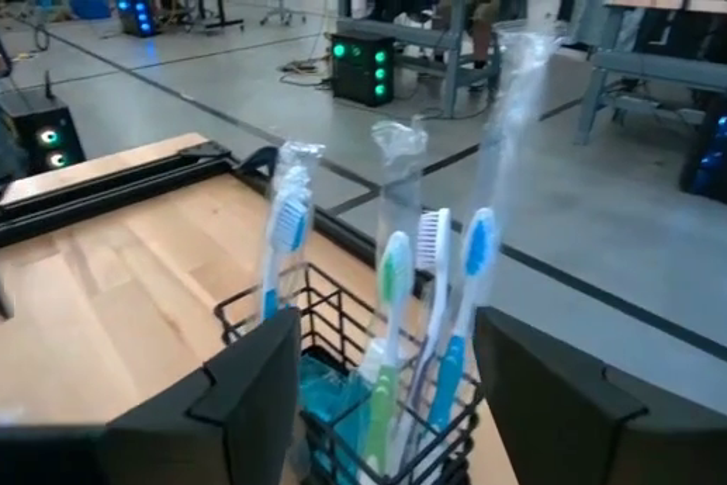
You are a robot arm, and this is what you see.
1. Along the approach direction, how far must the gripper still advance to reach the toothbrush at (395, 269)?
8 cm in the pointing direction.
